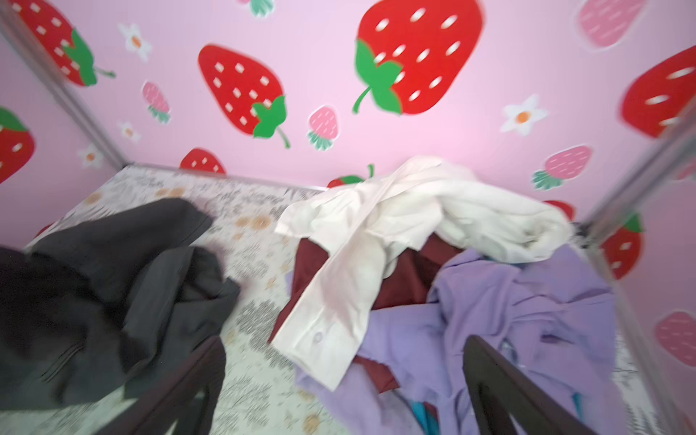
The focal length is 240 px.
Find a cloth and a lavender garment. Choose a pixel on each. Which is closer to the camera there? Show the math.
Cloth: at (114, 298), depth ≈ 36.1 cm
Lavender garment: at (545, 304), depth ≈ 28.3 cm
Comparison: 28.3 < 36.1
Closer to the camera: lavender garment
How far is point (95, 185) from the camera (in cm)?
69.0
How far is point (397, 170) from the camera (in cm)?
35.9
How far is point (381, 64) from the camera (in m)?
0.398
